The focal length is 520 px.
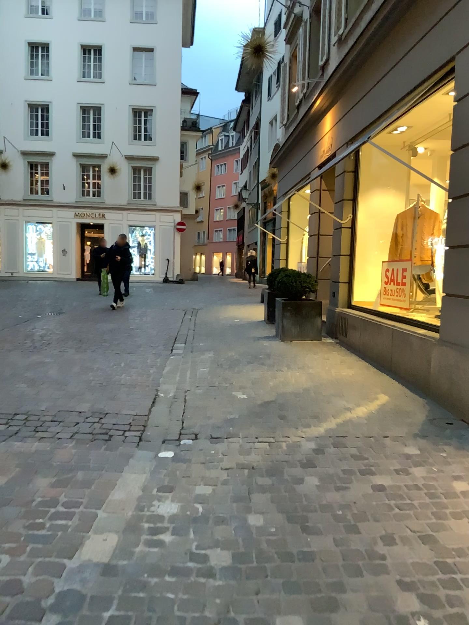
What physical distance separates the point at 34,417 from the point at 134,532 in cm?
178

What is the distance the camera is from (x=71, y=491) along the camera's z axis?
266cm

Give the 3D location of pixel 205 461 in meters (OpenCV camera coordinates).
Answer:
(-0.17, 0.94, 3.15)

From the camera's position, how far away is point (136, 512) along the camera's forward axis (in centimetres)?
249

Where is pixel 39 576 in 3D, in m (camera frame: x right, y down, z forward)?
(-0.74, 1.03, 1.97)

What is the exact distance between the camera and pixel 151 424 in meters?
3.75

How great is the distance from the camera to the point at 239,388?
4781 millimetres

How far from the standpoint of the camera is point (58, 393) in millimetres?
4398

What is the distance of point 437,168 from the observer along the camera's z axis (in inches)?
174

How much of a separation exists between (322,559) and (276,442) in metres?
1.36

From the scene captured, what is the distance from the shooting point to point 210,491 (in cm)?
276

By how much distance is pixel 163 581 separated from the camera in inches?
78.0

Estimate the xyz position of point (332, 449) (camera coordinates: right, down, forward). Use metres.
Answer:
(0.64, 0.93, 3.36)

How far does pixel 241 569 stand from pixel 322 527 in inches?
19.4

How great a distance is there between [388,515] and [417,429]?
1366 millimetres

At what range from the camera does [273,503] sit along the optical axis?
8.64ft
